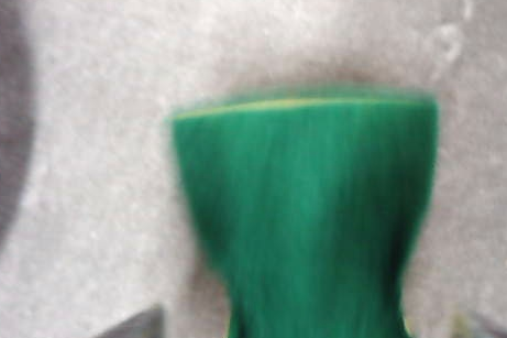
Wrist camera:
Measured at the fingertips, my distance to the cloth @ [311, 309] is 16 mm.
